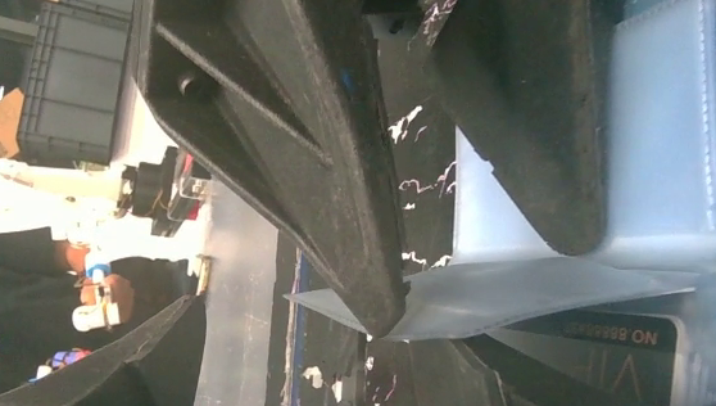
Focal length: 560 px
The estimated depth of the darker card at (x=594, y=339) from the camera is 14.4 centimetres.
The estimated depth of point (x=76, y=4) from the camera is 226.6 centimetres.
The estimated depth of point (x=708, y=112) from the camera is 12.2 centimetres.
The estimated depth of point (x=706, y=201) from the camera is 11.6 centimetres.
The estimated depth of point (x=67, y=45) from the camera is 220.3 centimetres.
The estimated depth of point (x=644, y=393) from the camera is 12.9 centimetres.
